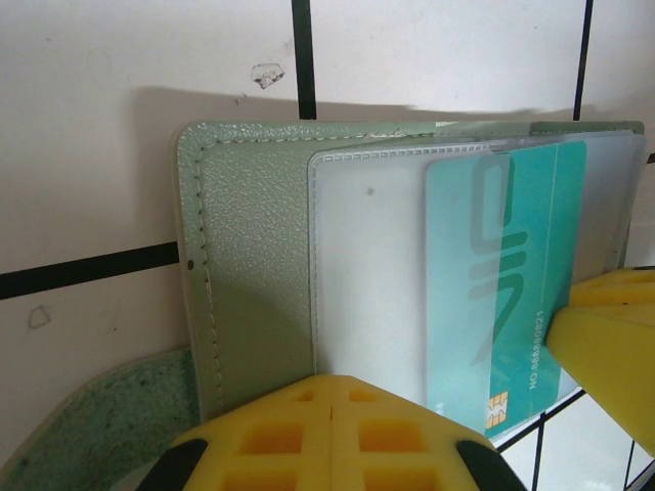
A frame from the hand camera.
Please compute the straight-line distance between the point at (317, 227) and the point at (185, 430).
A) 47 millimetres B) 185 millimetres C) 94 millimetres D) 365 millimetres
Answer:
A
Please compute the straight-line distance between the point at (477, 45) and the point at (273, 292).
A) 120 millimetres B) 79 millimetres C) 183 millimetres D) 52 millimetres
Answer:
B
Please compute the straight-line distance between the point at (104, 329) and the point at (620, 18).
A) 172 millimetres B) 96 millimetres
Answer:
A
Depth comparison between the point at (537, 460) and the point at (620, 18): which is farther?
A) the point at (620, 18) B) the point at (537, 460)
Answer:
B
